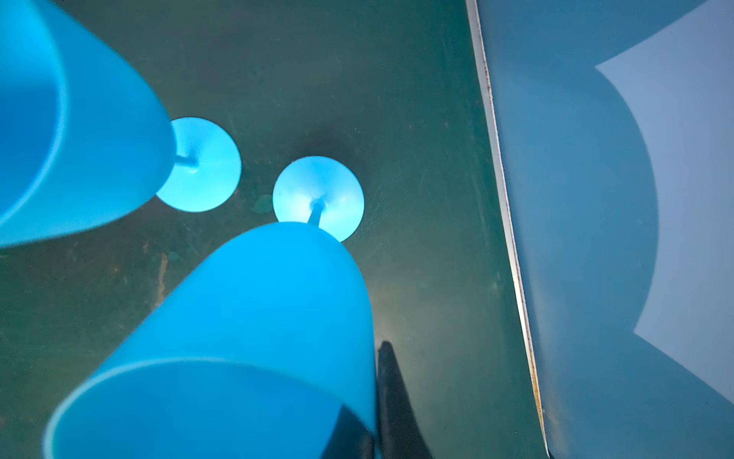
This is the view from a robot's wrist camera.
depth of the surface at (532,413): 292 mm.
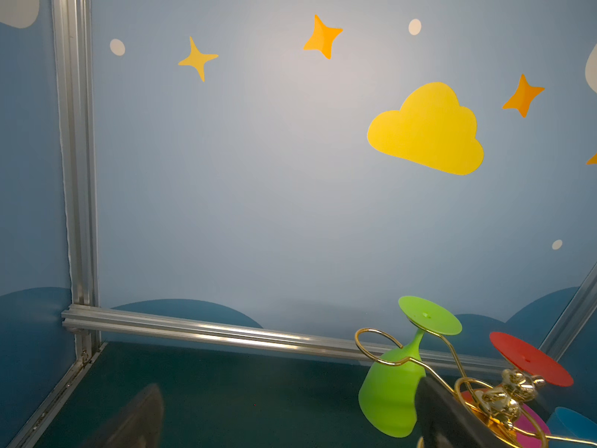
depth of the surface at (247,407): 439 mm.
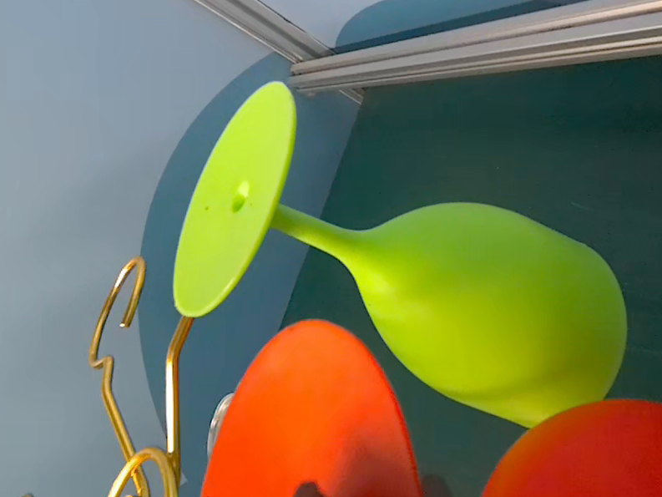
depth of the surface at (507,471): 164 mm.
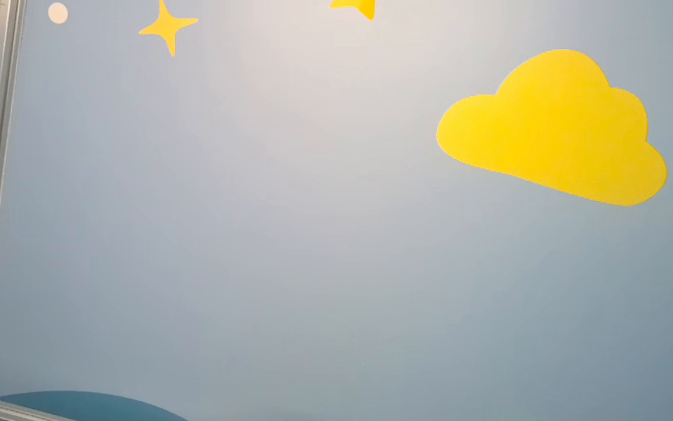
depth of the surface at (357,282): 574 mm.
